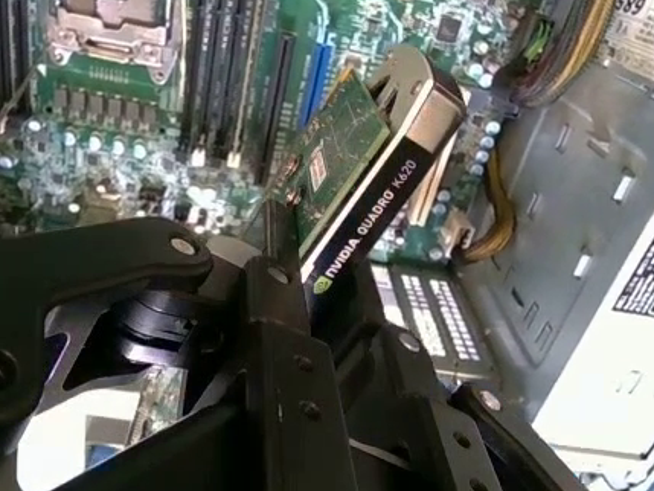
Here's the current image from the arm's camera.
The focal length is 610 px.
Is it the case that point (577, 246) lies farther from the camera than point (458, 231)?
Answer: Nope.
Depth-wise, which is further back, point (54, 447) or point (541, 194)?
Answer: Point (54, 447).
Give an estimate of the distance between point (424, 304) and point (458, 231).
Answer: 0.049 m.
If you measured from the camera, would point (485, 432) or point (32, 61) be closer?
Answer: Point (485, 432).
